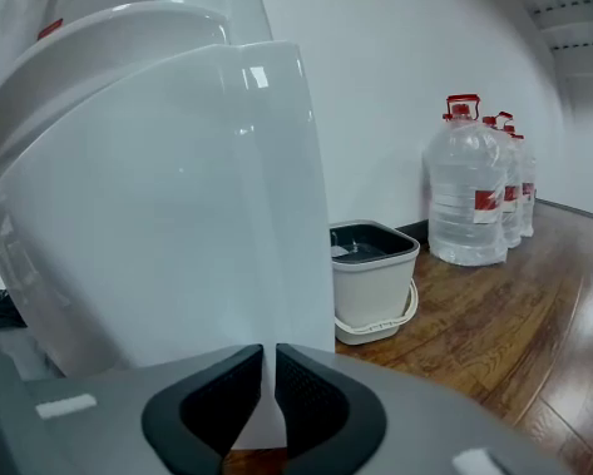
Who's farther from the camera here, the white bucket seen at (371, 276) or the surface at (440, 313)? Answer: The surface at (440, 313).
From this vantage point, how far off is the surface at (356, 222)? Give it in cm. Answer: 50.2 centimetres.
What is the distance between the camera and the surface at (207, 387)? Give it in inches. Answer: 2.1 inches.
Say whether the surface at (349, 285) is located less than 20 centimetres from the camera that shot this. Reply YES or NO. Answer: NO.
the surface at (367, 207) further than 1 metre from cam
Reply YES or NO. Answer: NO.
